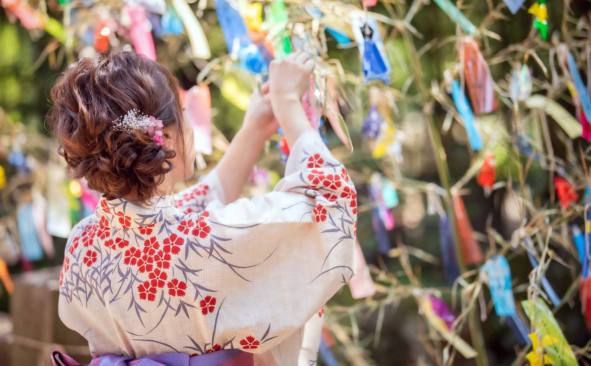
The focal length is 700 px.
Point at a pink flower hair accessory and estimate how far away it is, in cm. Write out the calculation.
Position in the image: (140, 124)
Endpoints: (117, 118), (162, 132)
Size in the image = √((162 - 117)² + (132 - 118)²) = 47 px
Physical size ≈ 7.6 cm
Depth = focal length · physical size / size in the image = 700 · 7.6 / 47 = 113.2 cm
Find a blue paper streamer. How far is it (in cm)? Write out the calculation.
Position in the image: (466, 116)
Endpoints: (452, 80), (478, 149)
Size in the image = √((478 - 452)² + (149 - 80)²) = 74 px
Physical size ≈ 16.8 cm
Depth = focal length · physical size / size in the image = 700 · 16.8 / 74 = 158.9 cm
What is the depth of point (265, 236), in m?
1.171
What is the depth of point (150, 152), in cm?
113.5
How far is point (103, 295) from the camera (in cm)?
119.8
